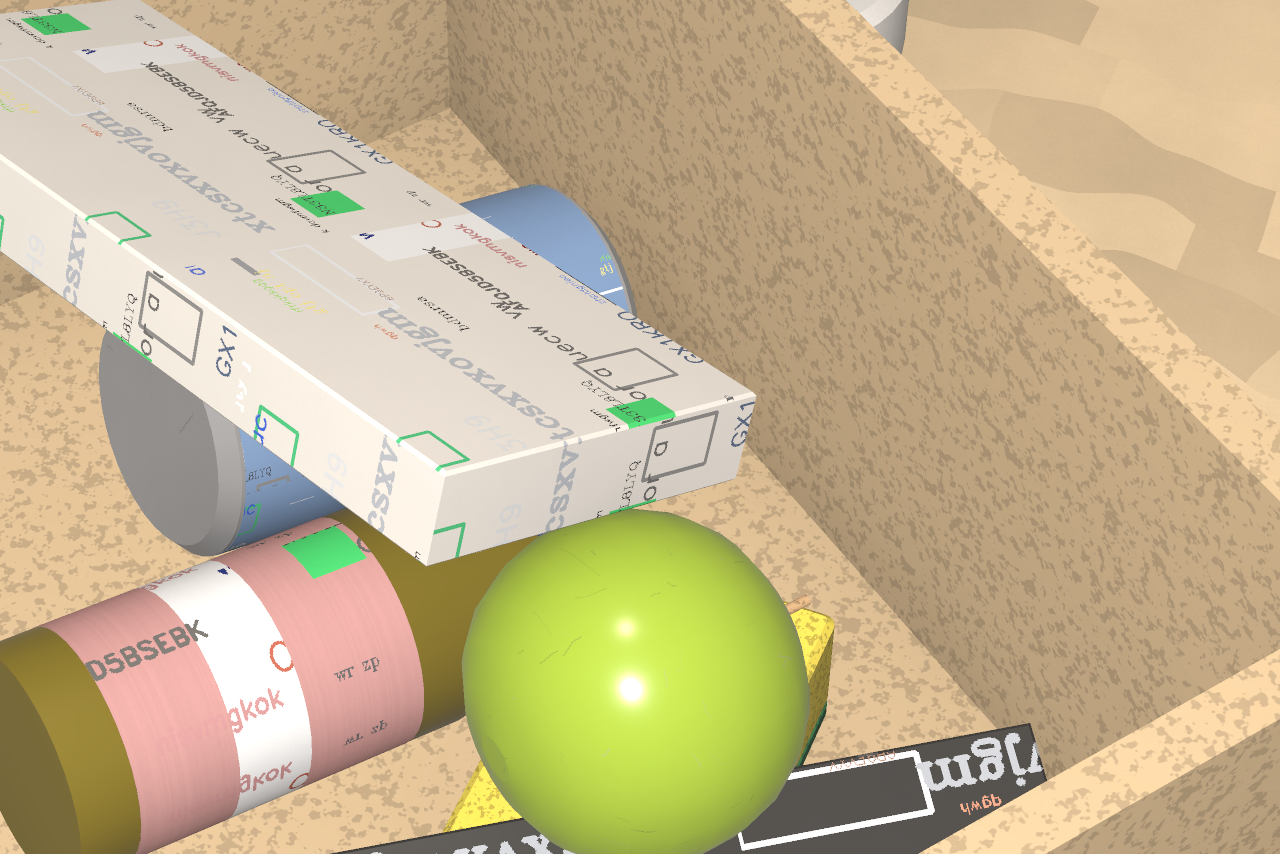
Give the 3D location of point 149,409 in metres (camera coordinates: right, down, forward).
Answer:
(-0.117, -0.004, 0.815)

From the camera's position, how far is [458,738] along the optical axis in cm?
87.4

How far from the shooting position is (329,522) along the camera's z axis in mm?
808

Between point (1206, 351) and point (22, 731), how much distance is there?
1.227 feet

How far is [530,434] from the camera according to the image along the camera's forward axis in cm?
70.8

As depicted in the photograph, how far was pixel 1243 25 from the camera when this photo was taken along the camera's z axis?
1.058 metres

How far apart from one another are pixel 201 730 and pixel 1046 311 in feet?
0.696

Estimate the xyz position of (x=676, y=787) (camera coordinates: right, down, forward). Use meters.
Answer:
(0.008, 0.075, 0.705)

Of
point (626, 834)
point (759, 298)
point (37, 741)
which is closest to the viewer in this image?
point (626, 834)

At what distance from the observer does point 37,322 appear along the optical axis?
966 millimetres

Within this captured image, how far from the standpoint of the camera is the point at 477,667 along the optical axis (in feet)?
2.371

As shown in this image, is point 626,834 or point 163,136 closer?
point 626,834

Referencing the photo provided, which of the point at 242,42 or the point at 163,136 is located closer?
the point at 163,136

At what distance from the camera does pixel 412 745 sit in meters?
0.873

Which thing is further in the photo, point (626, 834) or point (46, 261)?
point (46, 261)

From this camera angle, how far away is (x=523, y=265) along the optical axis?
0.782 m

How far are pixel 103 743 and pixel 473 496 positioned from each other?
0.118 meters

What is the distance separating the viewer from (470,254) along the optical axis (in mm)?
781

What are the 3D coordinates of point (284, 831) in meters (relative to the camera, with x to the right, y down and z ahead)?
(-0.089, 0.102, 0.855)

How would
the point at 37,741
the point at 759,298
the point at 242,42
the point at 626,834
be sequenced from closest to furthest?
the point at 626,834 < the point at 37,741 < the point at 759,298 < the point at 242,42

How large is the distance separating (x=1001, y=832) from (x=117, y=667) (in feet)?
0.707

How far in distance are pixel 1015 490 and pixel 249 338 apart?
199 millimetres

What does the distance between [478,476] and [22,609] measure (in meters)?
0.247
